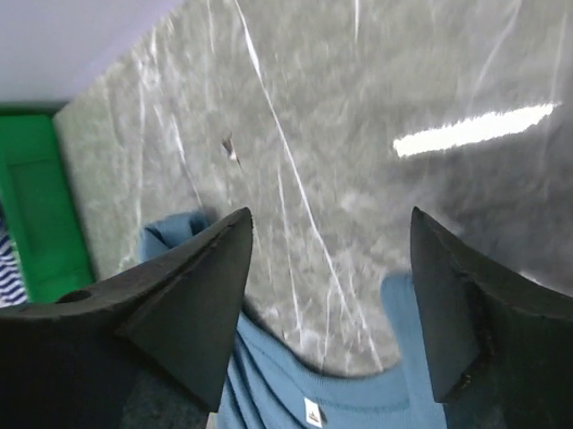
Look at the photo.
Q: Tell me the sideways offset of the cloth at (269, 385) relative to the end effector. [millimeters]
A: left 41
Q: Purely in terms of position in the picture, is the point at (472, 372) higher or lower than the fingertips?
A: lower
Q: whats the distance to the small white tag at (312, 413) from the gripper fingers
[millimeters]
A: 143
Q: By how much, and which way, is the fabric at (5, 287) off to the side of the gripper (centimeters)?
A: left 33.8
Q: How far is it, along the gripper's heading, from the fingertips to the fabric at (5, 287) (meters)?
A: 0.095
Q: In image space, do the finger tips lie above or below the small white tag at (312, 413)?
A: above
